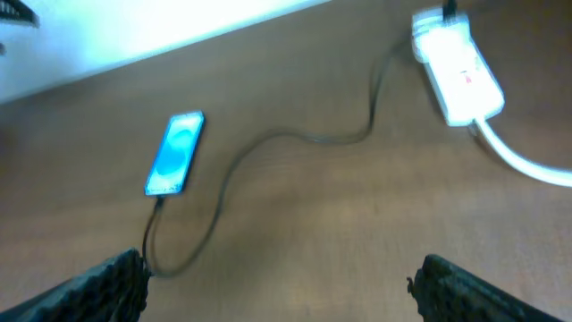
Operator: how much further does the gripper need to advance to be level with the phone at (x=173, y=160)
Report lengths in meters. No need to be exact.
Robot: 0.37
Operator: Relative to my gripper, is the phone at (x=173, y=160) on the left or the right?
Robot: left
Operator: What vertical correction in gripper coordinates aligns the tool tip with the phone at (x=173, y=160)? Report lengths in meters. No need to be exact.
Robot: 0.13 down
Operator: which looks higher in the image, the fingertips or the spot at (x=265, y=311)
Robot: the fingertips
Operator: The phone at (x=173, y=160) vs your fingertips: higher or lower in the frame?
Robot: higher
